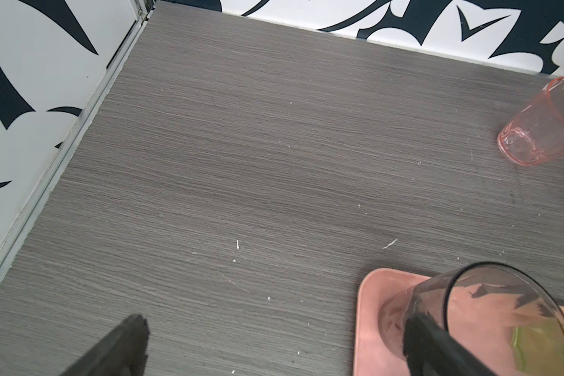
> What's the horizontal offset of the short pink tumbler from the tool tip in this view in centimeters? Answer in JSON. Positive means left.
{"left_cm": -34.0}
> How far does the arm still need to advance before the fingertips are even with the short pink tumbler in centimeters? Answer in JSON.
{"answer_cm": 23.9}
